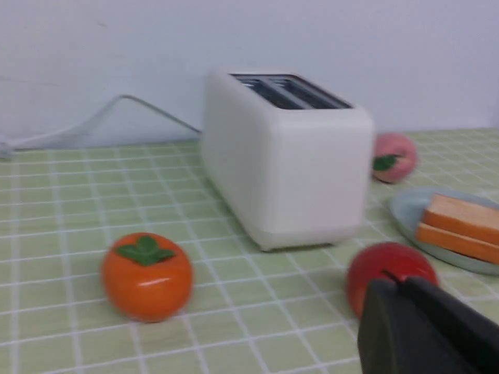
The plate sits 65.2 centimetres from the camera.
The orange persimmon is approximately 8.0 centimetres in width.
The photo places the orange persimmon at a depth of 38.9 centimetres.
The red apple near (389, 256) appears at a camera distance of 40.6 centimetres.
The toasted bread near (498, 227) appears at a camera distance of 51.3 centimetres.
